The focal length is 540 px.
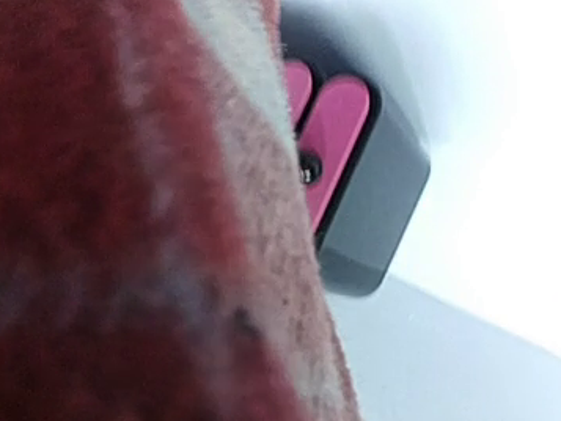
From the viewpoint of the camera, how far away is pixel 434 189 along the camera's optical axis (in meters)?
0.662

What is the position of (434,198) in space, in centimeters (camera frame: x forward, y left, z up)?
(67.6, -19.8, 1.7)

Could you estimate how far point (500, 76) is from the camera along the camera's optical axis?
0.463 m

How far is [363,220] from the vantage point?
499mm

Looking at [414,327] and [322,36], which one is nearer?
[322,36]

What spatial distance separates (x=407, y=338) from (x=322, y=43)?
0.505 meters

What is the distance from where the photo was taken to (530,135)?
1.611 feet

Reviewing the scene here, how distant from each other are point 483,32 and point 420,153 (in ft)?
0.532

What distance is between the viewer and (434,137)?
58.9cm

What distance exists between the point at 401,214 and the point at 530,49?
231mm

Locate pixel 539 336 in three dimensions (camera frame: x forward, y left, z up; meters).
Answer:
(0.763, -0.408, -0.195)

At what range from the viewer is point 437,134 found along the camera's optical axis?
582 mm

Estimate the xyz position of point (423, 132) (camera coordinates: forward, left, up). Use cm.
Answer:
(59.5, -16.2, 9.0)

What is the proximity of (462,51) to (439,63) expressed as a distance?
34mm

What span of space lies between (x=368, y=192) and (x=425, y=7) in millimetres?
181

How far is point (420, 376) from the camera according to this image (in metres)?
0.806

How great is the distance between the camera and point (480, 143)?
54.7 cm

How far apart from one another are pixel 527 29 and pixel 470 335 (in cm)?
56.5

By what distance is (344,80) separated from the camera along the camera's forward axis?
1.523 feet
